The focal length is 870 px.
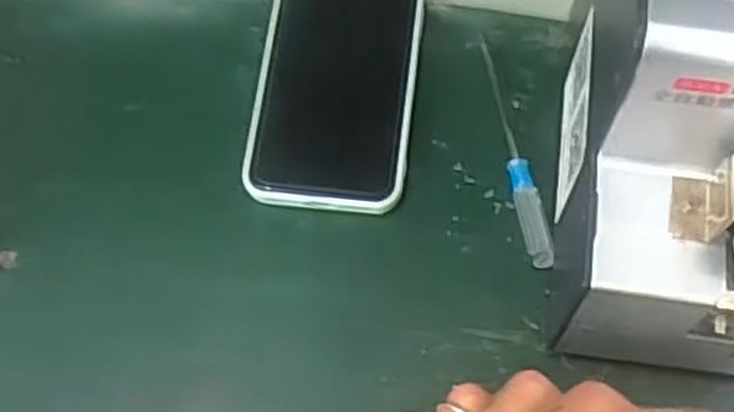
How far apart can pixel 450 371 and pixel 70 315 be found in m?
0.17

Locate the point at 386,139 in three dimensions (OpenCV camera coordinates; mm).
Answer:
(10, -31, 413)

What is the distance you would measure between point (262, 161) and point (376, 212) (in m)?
0.06

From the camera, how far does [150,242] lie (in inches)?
15.96

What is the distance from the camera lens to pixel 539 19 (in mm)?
452

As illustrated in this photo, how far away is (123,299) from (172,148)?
7.7cm

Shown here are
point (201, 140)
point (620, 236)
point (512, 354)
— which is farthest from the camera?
point (201, 140)

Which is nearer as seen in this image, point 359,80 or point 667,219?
point 667,219

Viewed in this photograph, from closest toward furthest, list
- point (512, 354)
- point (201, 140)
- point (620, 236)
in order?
point (620, 236) → point (512, 354) → point (201, 140)

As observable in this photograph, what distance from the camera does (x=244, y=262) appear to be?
397 millimetres

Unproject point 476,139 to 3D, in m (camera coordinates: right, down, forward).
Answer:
(0.054, -0.032, 0.425)

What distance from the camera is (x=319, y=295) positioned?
39.0cm

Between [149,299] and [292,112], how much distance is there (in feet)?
0.36

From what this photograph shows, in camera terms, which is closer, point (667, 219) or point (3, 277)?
point (667, 219)

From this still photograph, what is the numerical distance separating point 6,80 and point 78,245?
0.10 m

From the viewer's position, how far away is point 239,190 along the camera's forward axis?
410mm

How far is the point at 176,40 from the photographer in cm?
44.6

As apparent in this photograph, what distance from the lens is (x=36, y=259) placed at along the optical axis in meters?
0.40

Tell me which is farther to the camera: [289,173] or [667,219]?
[289,173]

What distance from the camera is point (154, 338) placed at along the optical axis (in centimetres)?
38.9

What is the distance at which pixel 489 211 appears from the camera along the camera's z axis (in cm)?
40.9

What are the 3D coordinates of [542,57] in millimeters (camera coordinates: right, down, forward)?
(89, -74, 444)

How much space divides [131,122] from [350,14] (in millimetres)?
119
